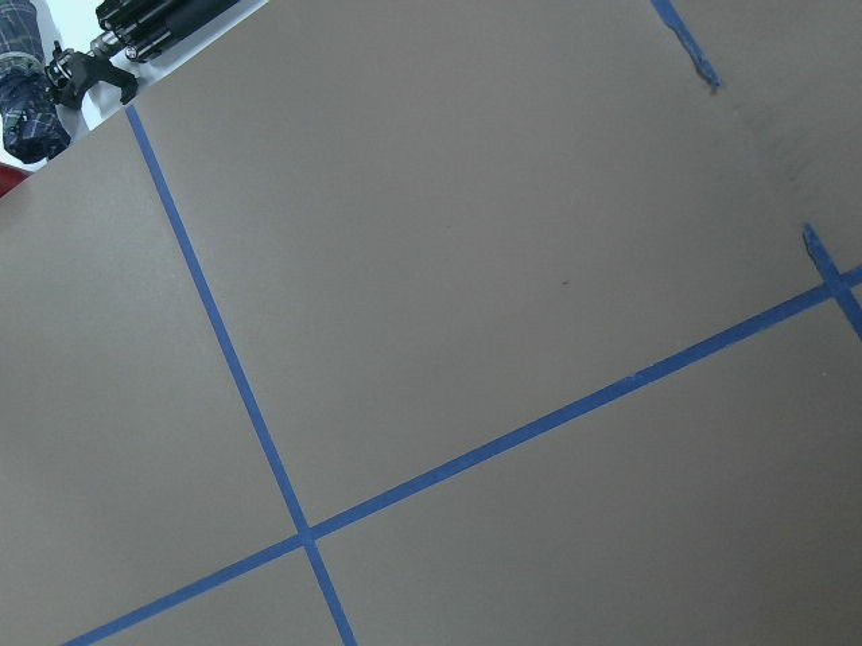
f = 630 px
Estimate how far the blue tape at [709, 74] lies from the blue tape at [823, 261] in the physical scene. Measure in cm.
14.2 cm
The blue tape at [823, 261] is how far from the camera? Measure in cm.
38.7 cm
